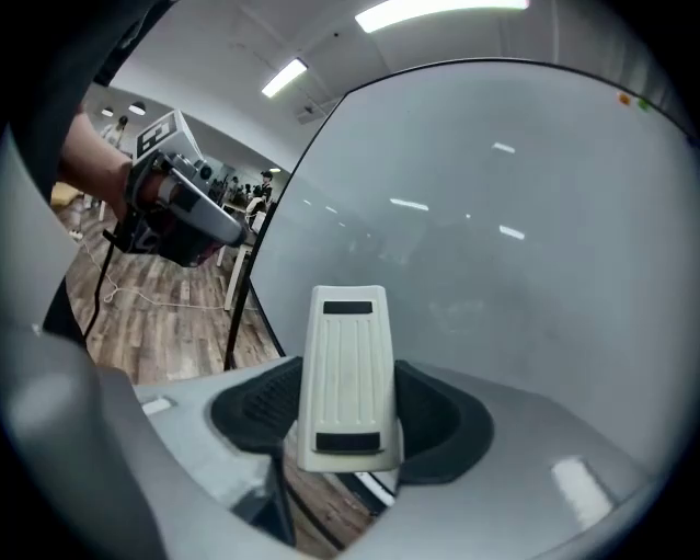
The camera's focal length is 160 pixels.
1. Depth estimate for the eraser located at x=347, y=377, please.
8 centimetres
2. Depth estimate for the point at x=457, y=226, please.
18 centimetres
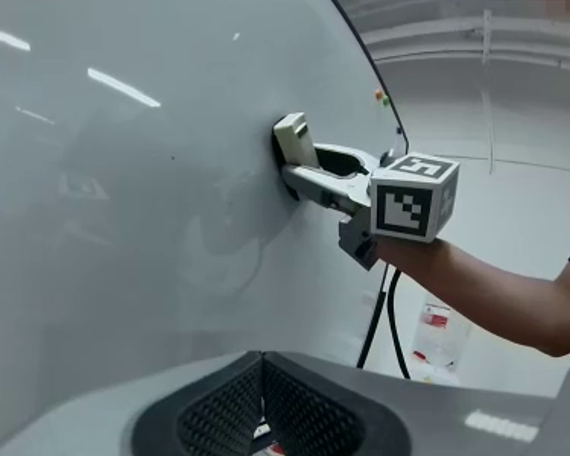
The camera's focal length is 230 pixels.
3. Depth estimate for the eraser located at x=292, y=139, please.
29 centimetres
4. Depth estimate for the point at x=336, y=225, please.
46 centimetres
